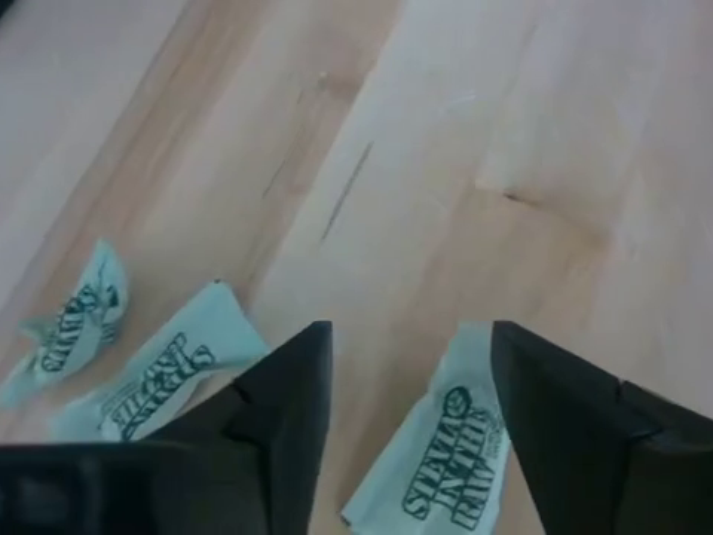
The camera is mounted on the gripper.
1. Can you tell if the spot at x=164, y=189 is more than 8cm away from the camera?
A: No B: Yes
B
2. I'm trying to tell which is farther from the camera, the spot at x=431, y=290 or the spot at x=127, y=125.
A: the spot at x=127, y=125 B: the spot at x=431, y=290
A
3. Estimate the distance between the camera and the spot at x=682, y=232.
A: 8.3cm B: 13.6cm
B
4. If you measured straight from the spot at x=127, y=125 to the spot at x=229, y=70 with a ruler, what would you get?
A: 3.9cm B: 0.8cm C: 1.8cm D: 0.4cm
A
